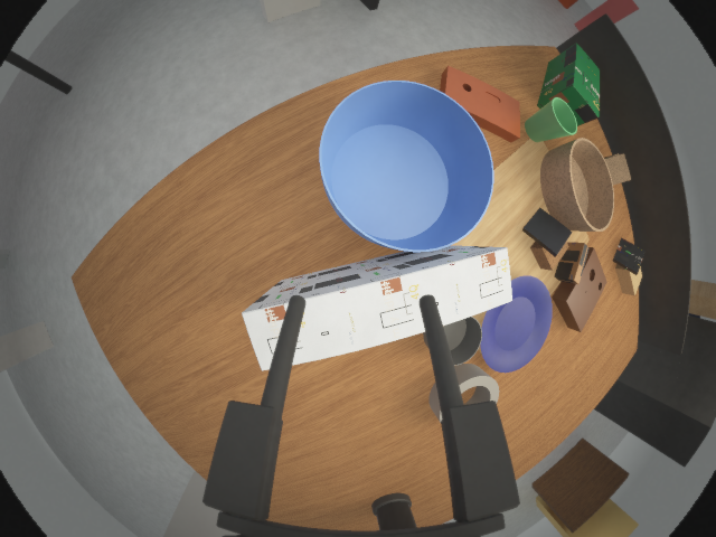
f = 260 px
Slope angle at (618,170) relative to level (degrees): 41°
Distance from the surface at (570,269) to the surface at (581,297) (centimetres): 7.1 centimeters
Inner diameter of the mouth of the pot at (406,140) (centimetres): 19.2 centimeters
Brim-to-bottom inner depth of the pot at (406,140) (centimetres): 9.5 centimeters
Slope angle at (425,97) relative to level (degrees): 89°
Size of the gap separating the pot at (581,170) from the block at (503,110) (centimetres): 7.9 centimeters
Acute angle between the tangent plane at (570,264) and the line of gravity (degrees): 0°
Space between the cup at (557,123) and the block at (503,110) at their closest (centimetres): 3.0 centimeters
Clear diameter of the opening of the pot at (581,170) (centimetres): 16.5 centimeters
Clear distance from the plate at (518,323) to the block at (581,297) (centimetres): 1.8 centimeters
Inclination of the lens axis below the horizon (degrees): 81°
